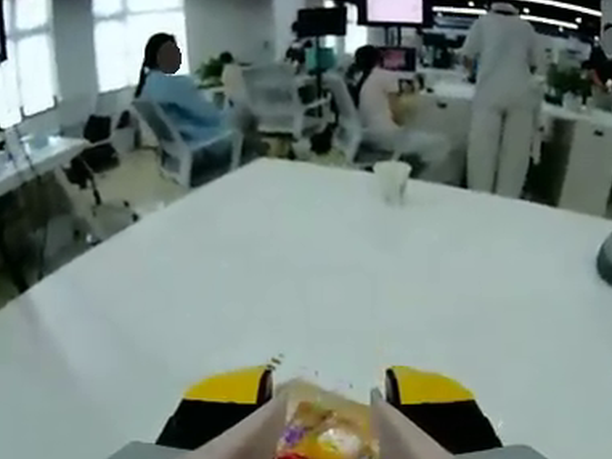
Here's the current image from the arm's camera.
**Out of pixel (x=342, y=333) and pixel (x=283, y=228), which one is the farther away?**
Pixel (x=283, y=228) is the farther one.

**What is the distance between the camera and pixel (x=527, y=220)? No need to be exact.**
That's 589 mm.

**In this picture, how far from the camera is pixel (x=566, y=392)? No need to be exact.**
265 mm, roughly.

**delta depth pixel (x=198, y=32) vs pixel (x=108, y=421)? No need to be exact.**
Around 4553 mm deeper.

